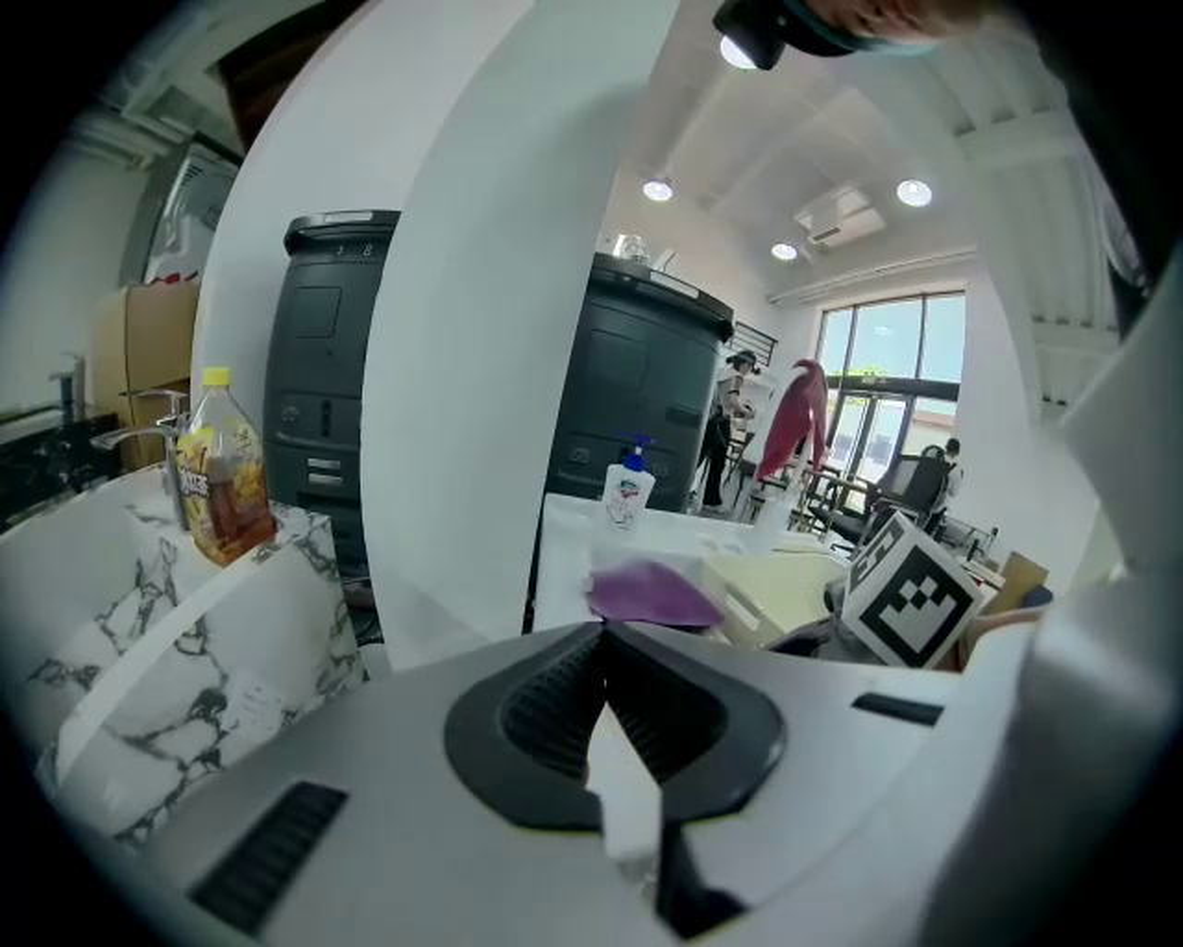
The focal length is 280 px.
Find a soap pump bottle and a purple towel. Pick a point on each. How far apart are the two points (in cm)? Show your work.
Soap pump bottle: at (631, 485), depth ~ 41.8 cm
Purple towel: at (642, 590), depth ~ 29.9 cm
Difference across the image ~ 11.6 cm
Depth difference = 41.8 - 29.9 = 11.9 cm
Total distance = sqrt(difference across the image**2 + depth difference**2) = sqrt(11.6**2 + 11.9**2) = 16.6 cm
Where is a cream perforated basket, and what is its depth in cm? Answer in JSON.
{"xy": [766, 616], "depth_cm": 29.9}
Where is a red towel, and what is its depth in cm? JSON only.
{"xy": [803, 405], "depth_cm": 36.4}
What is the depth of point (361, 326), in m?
0.479
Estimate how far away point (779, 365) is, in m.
5.428
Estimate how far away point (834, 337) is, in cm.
437.6
